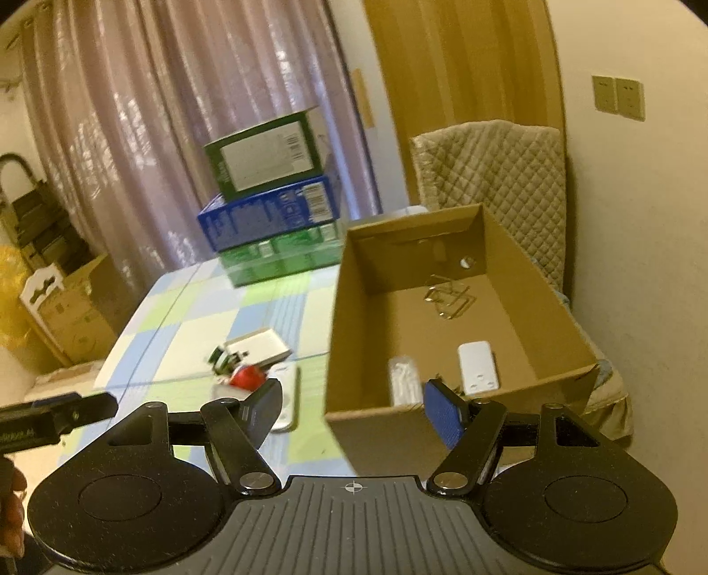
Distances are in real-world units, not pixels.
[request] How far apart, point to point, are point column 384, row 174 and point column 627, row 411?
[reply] 44.5 inches
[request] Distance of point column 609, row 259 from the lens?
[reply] 27.5 inches
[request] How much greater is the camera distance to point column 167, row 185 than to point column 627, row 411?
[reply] 34.7 inches
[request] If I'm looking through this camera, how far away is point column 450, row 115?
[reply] 27.1 inches
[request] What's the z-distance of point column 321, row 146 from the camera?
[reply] 22.3 inches
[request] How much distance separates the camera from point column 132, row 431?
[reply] 2.5 inches
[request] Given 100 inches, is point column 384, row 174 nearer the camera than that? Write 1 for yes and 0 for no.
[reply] 1
